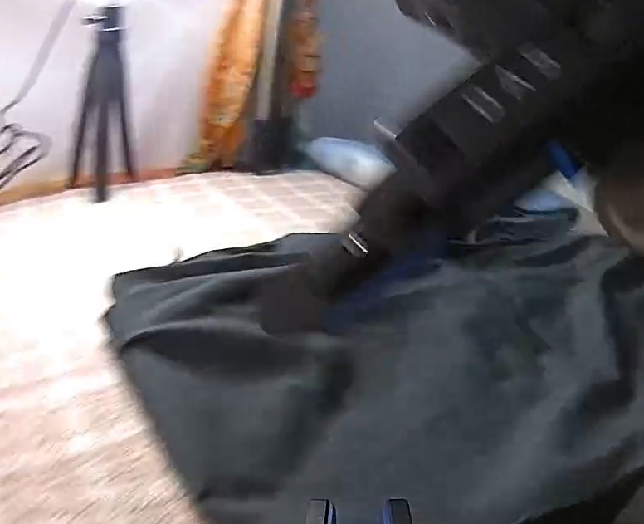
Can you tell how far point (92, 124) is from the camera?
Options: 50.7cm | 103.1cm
50.7cm
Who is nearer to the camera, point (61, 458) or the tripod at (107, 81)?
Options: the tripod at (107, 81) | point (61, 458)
point (61, 458)
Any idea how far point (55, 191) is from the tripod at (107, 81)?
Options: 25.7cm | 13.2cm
13.2cm
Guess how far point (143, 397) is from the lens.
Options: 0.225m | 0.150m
0.225m
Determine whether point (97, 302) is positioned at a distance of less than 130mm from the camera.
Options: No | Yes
No
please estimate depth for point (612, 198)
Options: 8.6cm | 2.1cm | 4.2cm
8.6cm
